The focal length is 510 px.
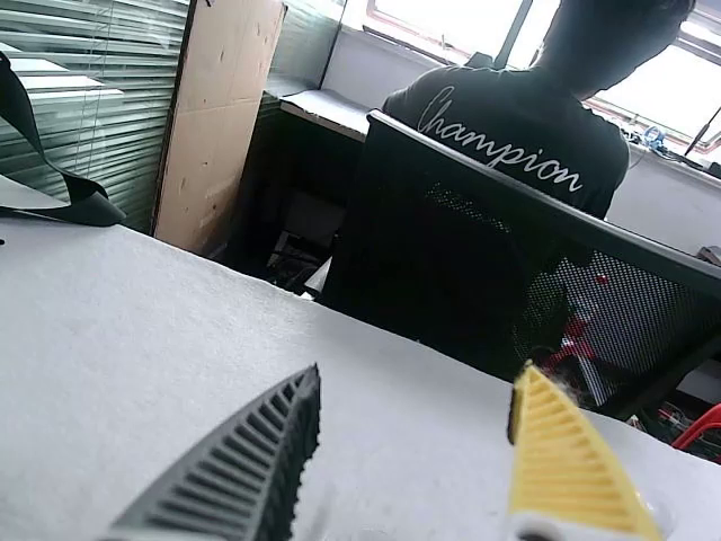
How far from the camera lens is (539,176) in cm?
80.5

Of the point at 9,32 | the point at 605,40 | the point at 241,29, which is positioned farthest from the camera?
the point at 241,29

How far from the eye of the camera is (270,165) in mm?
1783

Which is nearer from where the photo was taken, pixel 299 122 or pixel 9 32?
pixel 9 32

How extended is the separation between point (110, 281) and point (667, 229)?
233.1 centimetres

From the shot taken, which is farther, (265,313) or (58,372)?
(265,313)

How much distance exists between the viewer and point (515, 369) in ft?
2.020

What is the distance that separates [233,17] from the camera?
3.408 feet

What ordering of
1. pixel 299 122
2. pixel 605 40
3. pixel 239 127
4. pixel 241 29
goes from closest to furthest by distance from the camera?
pixel 605 40 → pixel 241 29 → pixel 239 127 → pixel 299 122

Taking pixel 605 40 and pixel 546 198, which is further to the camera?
pixel 605 40

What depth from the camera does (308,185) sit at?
6.800 feet

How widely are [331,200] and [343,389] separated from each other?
67.14 inches

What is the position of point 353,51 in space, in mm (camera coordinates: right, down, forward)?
(-38, -880, 2040)

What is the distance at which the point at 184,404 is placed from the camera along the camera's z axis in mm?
344

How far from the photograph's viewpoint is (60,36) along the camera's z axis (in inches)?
26.66

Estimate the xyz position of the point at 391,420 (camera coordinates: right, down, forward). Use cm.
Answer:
(2.3, 11.9, 40.2)

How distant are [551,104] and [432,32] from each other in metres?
1.712

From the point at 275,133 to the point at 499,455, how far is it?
58.35 inches

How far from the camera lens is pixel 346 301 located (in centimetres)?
65.9

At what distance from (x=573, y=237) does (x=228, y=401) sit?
33.3 cm

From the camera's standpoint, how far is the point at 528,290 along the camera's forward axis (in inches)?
21.24

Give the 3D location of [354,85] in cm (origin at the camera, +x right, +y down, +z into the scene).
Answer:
(-3.4, -76.3, 208.5)

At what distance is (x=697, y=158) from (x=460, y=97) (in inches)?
80.90
